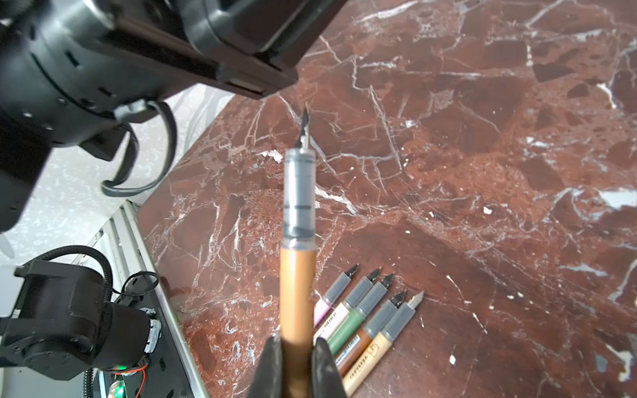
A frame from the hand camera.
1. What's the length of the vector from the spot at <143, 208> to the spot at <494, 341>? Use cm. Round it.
Just about 55 cm.
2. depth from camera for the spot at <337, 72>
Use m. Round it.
About 0.44 m.
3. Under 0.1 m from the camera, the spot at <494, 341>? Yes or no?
no
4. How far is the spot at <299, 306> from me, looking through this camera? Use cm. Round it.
The depth is 9 cm.
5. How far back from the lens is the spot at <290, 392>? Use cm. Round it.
9 cm.
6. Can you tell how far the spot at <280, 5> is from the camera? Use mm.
84 mm or so.
